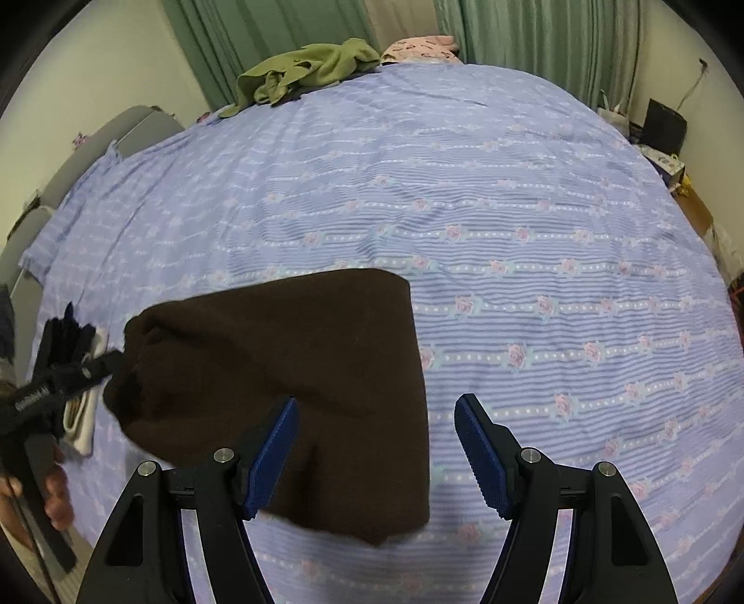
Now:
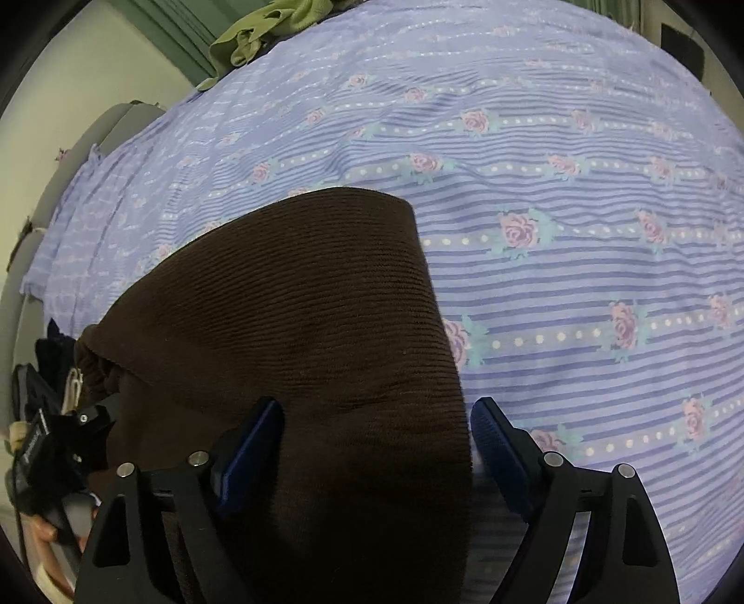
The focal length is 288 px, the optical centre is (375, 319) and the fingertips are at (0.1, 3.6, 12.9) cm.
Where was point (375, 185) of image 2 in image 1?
[391, 270]
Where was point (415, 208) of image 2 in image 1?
[411, 287]
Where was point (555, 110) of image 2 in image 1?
[505, 227]
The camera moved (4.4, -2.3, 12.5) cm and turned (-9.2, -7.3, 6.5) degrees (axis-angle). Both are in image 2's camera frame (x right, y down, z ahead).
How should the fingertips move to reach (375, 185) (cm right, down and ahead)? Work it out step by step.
Match in image 1: (391, 270)
Lens distortion: small
With the camera's turn undone = (391, 270) rotated by (9.2, 7.3, -6.5) degrees = (421, 216)
Shift in x = 421 - 375 = 46 px
Pixels from centre = 421 - 375 = 46 px
Depth = (focal length · move right - pixels from centre · move ahead) / shift = (288 · 4.4 - 46 · 12.5) / 46 = (1267.2 - 575) / 46 = 692.2 / 46 = 15.0 cm
Right of the camera ≈ 0.0 cm
Down from the camera ≈ -7.5 cm
From the fingertips = (right, down, depth) - fingertips = (0.0, -7.5, 15.0) - (0.1, 3.6, 12.9) = (-0.1, -11.1, 2.1) cm
Between the fingers? no
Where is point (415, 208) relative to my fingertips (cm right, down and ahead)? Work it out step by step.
Match in image 1: (411, 287)
Lens distortion: small
With the camera's turn undone = (411, 287) rotated by (9.2, 7.3, -6.5) degrees = (444, 231)
Shift in x = 444 - 415 = 29 px
Pixels from centre = 444 - 375 = 69 px
Depth = (focal length · move right - pixels from centre · move ahead) / shift = (288 · 4.4 - 69 · 12.5) / 29 = (1267.2 - 862.5) / 29 = 404.7 / 29 = 14.0 cm
Right of the camera ≈ 2.1 cm
Down from the camera ≈ -5.8 cm
From the fingertips = (right, down, depth) - fingertips = (2.1, -5.8, 14.0) - (0.1, 3.6, 12.9) = (2.0, -9.4, 1.1) cm
Between the fingers? no
